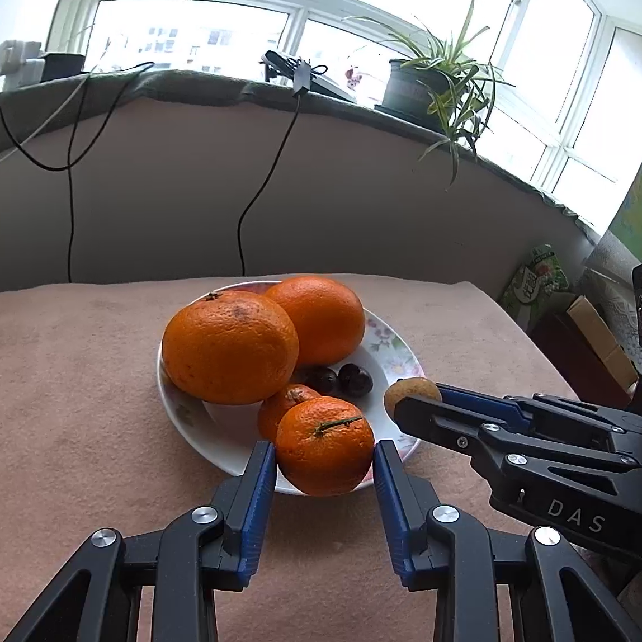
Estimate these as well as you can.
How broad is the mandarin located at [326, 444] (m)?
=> Roughly 0.034 metres.
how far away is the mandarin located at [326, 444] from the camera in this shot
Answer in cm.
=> Roughly 11.0 centimetres.
